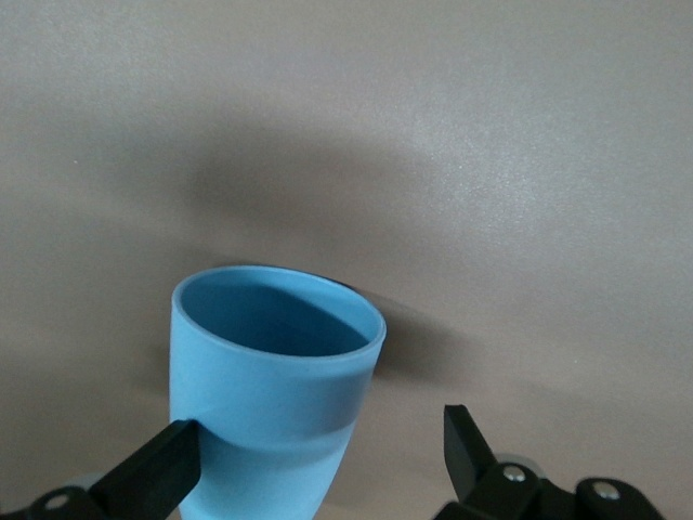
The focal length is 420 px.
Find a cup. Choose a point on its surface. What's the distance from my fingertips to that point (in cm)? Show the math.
Where the fingertips would meet: at (321, 414), depth ~ 16.4 cm
Cup: at (275, 412), depth ~ 13.4 cm
Ahead = object depth - fingertip depth = 13.4 - 16.4 = -3.0 cm
Right of the fingertips ~ -1.3 cm
Down from the fingertips ~ -1.2 cm
Straight-line distance = sqrt(ahead**2 + right**2 + down**2) = sqrt((-3.0)**2 + (-1.3)**2 + (-1.2)**2) = 3.5 cm
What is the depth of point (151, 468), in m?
0.115
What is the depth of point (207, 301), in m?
0.170
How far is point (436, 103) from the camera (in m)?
0.162
